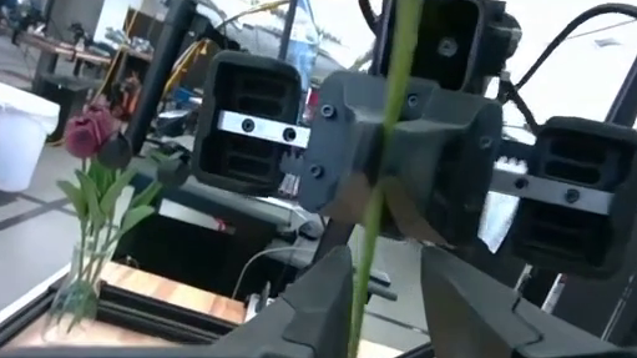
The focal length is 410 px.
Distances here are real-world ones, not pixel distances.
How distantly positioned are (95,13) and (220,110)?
5.442 meters

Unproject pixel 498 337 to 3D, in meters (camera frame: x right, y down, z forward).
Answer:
(0.028, 0.025, 0.059)

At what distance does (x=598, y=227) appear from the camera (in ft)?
0.509

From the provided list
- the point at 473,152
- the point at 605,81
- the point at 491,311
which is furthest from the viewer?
the point at 605,81

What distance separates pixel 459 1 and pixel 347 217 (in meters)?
0.110

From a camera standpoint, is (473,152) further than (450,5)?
No

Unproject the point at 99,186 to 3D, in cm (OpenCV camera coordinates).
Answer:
(-24.8, 0.9, 47.8)

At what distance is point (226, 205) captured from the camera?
964 mm

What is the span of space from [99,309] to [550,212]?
2.155 feet

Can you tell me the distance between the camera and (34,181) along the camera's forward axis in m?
3.028

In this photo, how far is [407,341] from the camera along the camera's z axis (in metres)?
2.748

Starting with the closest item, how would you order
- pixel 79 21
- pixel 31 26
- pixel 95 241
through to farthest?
pixel 95 241 < pixel 31 26 < pixel 79 21

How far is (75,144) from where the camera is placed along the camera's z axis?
443 millimetres

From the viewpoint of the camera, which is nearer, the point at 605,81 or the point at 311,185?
the point at 311,185

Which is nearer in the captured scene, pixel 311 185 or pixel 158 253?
pixel 311 185

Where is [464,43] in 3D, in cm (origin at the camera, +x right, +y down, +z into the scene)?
(6.5, -6.1, 17.7)

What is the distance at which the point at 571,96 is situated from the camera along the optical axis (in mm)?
3354

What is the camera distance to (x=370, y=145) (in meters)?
0.098

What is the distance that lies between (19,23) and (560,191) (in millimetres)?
5131

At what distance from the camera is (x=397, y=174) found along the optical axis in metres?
0.100

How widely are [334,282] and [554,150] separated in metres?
0.130

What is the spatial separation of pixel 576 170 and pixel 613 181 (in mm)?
15

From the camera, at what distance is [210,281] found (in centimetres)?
140.0
